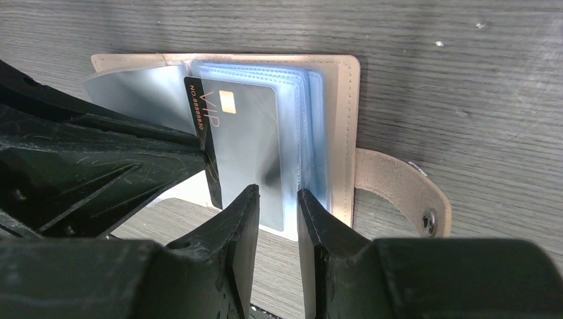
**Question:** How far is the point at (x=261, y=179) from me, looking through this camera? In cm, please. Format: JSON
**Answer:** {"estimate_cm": 15.4}

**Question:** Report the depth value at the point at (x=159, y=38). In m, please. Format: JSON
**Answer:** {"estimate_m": 0.151}

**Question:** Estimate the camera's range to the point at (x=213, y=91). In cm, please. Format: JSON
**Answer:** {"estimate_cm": 14.0}

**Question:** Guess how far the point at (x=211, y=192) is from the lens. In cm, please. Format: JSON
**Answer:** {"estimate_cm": 18.2}

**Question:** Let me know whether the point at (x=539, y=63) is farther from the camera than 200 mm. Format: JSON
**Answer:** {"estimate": false}

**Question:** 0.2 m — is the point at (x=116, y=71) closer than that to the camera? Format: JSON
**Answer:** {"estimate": true}

